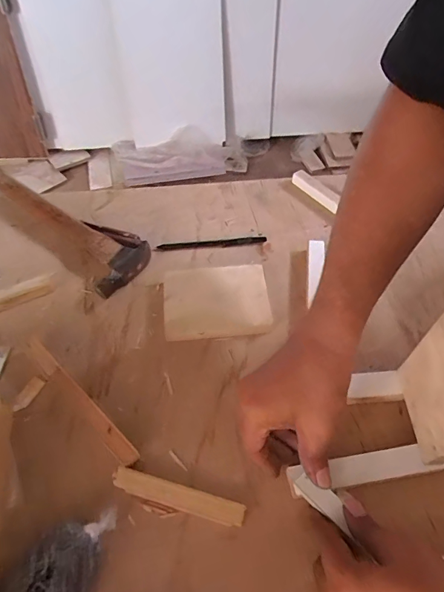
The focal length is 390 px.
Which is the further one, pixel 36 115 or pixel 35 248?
pixel 36 115

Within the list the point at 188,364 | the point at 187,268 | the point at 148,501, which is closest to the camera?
the point at 148,501

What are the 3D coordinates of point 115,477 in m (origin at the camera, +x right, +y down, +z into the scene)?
(-0.100, 0.171, 0.365)

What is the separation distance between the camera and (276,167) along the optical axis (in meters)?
1.740

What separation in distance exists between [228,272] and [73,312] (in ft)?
0.664

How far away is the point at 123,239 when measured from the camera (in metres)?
0.522

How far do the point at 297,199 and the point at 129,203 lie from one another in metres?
0.255

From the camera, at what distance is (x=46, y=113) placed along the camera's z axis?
5.611ft

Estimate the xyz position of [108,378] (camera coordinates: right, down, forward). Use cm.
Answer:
(-12.6, 9.1, 43.1)

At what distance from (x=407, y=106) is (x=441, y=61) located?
0.054 meters

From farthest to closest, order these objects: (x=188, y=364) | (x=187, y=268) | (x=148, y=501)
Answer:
(x=187, y=268) > (x=188, y=364) > (x=148, y=501)

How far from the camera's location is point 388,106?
0.352 meters

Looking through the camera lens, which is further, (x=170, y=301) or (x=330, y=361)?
(x=170, y=301)

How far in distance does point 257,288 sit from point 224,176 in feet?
4.088

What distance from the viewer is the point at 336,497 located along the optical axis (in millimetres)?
332

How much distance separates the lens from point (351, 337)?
325 mm

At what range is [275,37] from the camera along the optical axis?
5.250 ft

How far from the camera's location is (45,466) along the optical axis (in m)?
0.388

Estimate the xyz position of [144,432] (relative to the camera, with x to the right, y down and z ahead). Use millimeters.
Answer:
(-81, 141, 403)

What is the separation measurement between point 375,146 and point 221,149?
1.384 m

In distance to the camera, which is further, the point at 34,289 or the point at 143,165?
the point at 143,165

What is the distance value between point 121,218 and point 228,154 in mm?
1210

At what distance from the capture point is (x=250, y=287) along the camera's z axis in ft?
1.592
